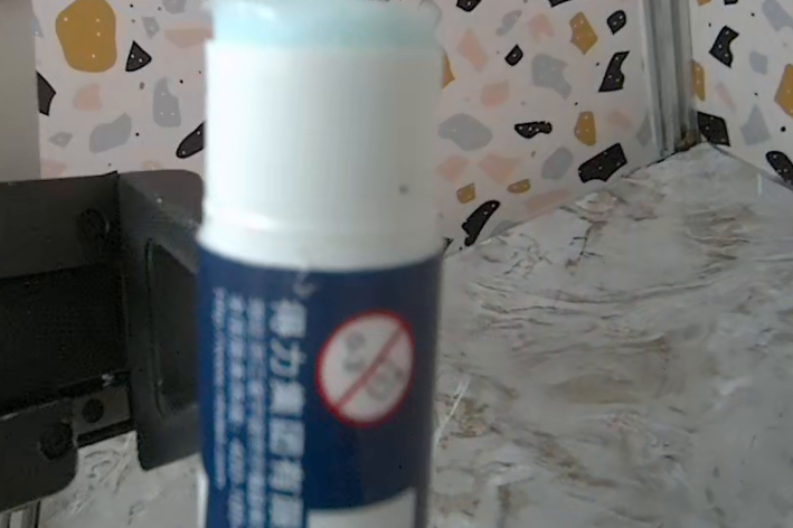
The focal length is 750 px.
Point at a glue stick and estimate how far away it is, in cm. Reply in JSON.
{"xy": [322, 69], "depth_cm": 6.1}
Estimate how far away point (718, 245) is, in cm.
64.4
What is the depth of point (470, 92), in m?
0.77
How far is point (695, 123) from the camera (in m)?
0.81
